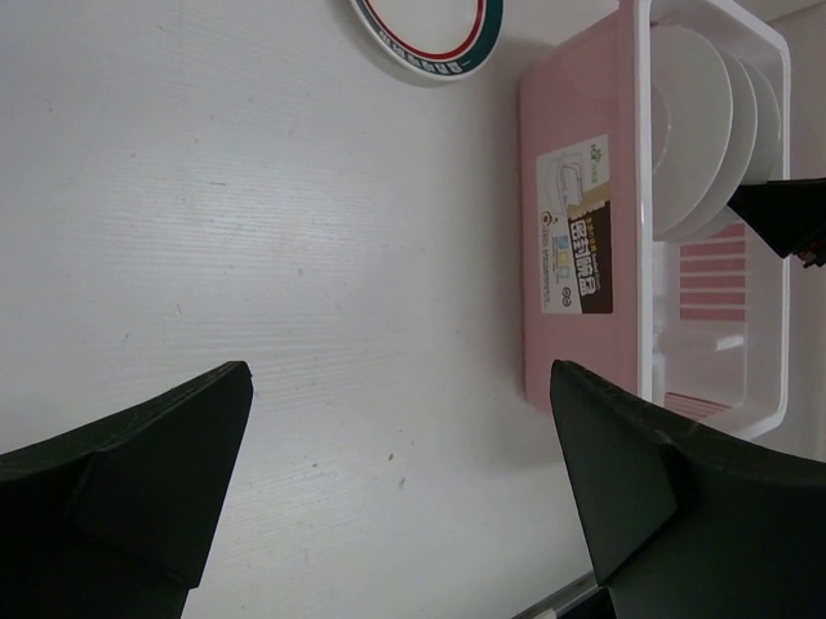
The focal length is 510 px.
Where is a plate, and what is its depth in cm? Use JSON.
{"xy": [689, 76], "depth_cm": 38.7}
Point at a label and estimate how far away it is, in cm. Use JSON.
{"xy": [574, 173], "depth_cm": 44.2}
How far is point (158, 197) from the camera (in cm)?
31.4
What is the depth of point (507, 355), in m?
0.507
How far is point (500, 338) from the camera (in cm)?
50.0
